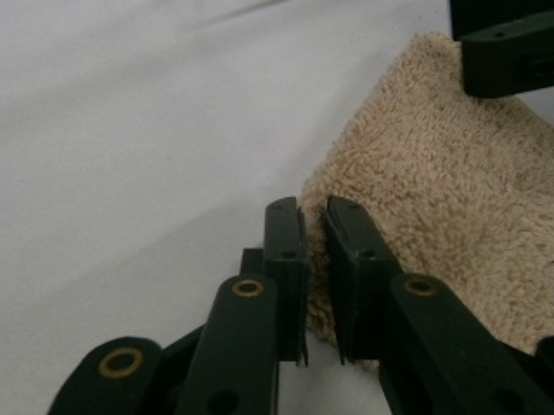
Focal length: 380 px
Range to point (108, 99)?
124 mm
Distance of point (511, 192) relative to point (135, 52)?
142 mm
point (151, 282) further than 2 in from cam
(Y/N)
Y
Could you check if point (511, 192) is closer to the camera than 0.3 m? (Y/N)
Y
